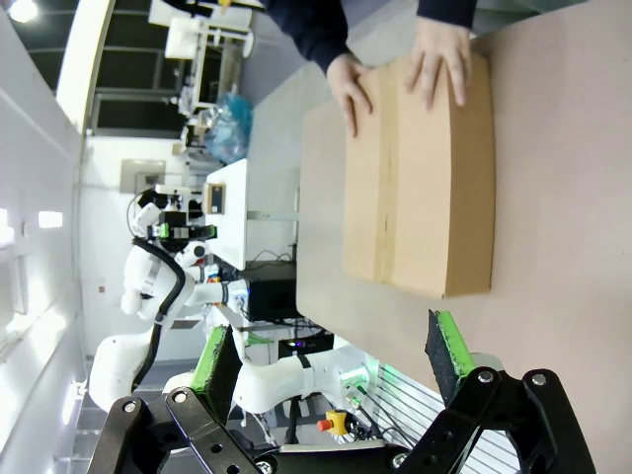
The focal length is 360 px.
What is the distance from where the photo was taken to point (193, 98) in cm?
414.8

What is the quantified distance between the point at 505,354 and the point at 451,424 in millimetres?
452

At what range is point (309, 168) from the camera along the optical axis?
3.291 ft

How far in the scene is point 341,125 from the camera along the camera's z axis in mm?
852

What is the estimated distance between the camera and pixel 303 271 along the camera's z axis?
3.394ft

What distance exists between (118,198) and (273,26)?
3.14 m

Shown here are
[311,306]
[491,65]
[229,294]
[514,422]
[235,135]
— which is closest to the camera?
[514,422]

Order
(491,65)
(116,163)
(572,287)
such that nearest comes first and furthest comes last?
(572,287), (491,65), (116,163)

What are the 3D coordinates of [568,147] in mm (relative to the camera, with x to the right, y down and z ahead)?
(313, -122, 360)

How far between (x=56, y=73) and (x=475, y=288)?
5.56 m

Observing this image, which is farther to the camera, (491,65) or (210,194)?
(210,194)

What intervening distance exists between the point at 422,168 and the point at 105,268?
17.232ft

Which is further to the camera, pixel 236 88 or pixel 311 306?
pixel 236 88

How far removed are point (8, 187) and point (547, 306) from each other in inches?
136.20

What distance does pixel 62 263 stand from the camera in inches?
146.62

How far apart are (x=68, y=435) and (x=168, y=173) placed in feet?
12.20

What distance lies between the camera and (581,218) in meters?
0.35

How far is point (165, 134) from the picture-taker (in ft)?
15.52

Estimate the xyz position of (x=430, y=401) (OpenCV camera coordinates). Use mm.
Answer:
(263, 362, 755)

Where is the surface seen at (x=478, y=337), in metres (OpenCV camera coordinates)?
(0.245, 0.139, 0.496)

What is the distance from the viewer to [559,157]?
0.37 m

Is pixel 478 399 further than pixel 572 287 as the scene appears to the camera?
No

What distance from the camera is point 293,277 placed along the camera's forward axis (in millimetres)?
2016
